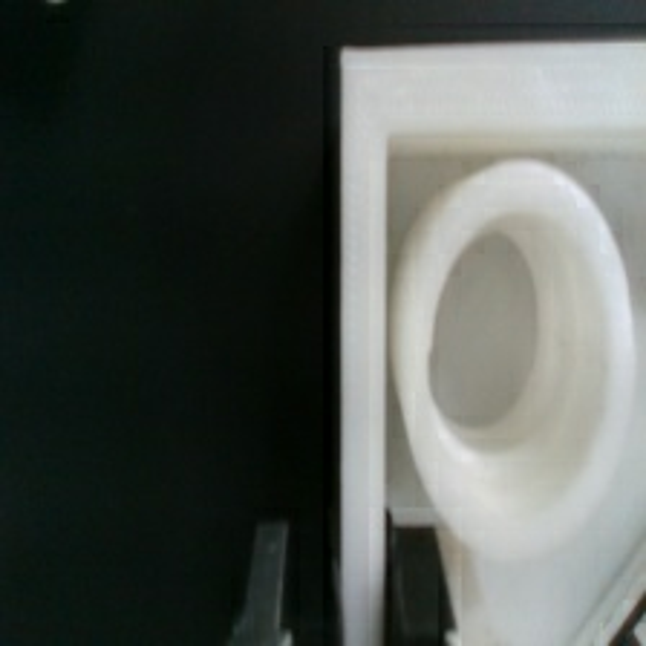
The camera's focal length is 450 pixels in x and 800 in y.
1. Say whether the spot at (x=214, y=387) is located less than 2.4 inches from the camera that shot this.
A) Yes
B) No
B
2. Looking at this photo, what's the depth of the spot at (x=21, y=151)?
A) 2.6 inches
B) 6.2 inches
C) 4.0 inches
C
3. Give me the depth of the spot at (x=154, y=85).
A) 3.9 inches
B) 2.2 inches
A
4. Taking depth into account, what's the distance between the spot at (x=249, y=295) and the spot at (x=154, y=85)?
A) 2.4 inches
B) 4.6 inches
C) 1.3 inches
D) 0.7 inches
C
